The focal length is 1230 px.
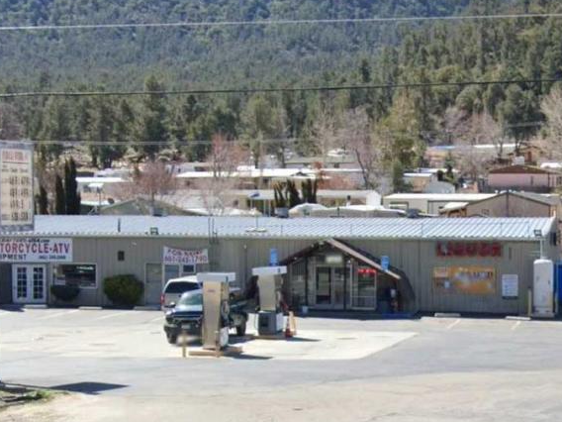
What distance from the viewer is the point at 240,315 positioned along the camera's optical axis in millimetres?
39621

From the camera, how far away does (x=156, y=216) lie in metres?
61.4

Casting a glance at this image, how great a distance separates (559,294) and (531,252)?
4751 mm

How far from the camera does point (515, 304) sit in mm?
48229

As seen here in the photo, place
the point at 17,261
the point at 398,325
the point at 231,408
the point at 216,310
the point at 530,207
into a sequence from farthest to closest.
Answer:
the point at 530,207
the point at 17,261
the point at 398,325
the point at 216,310
the point at 231,408

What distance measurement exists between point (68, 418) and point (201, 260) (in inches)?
1182

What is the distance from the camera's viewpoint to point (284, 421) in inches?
817

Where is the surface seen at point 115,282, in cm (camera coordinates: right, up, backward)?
(-703, -304, -5178)

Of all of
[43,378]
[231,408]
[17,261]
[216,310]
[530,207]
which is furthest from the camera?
[530,207]

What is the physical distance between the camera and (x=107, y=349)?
36134 mm

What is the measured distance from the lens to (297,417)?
2125 centimetres

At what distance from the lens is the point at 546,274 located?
4668 centimetres

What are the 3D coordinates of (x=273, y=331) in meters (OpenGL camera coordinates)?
(-0.24, -3.88, -39.56)

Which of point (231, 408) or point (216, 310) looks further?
point (216, 310)

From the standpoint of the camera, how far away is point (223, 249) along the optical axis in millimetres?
51585

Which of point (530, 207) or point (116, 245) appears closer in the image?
point (116, 245)

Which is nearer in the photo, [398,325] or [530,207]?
[398,325]

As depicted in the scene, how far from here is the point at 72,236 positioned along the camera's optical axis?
52.5 meters

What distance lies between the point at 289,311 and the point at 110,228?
15.4m

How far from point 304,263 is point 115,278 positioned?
321 inches

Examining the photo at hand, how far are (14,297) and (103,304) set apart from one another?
13.4 ft

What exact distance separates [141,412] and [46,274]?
1264 inches

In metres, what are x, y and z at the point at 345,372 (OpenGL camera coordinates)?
(1.55, -3.87, -29.33)
